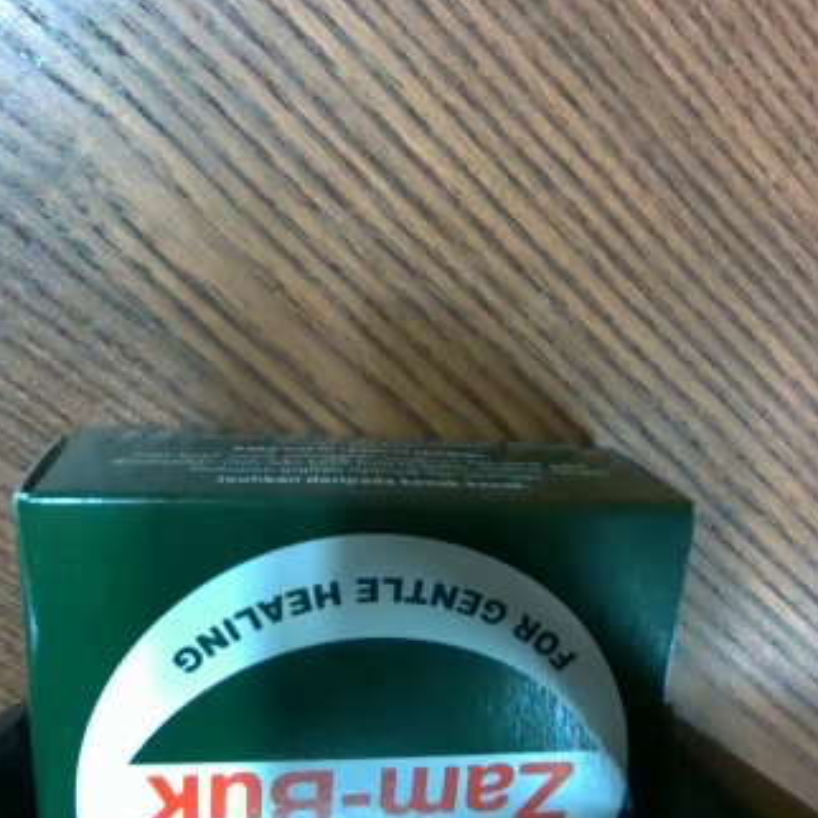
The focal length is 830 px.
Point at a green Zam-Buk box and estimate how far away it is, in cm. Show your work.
Pixel: (349, 618)
Endpoints: (31, 669), (664, 669)
Size in pixels = 664 − 31 = 633 px
Physical size ≈ 6.1 cm
Depth = focal length × physical size / size in pixels = 830 × 6.1 / 633 = 8.0 cm
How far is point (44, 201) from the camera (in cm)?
8.9
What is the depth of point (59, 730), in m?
0.076
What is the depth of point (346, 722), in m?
0.079
